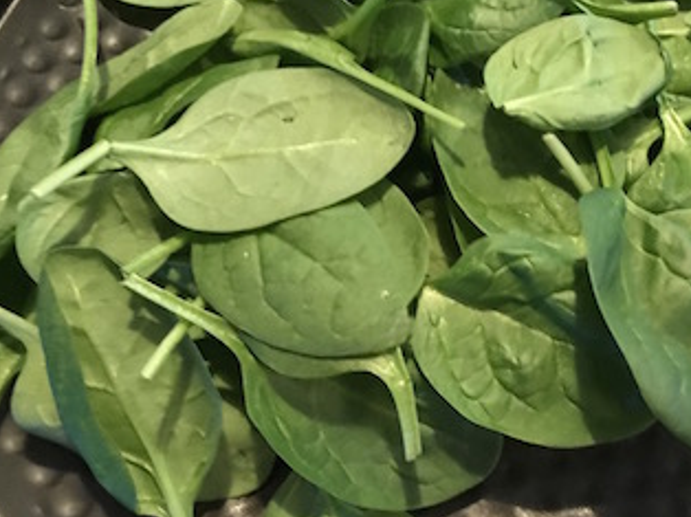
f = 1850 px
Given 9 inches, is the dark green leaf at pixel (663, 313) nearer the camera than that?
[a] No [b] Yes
a
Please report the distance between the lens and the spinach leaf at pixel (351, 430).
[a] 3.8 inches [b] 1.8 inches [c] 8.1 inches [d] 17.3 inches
d
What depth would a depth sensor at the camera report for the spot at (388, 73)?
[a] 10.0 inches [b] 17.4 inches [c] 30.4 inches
b
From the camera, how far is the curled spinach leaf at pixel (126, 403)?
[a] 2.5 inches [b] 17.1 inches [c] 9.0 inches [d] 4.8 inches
b
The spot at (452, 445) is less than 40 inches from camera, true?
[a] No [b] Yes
b
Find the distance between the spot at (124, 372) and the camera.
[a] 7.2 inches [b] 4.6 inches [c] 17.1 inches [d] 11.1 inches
c
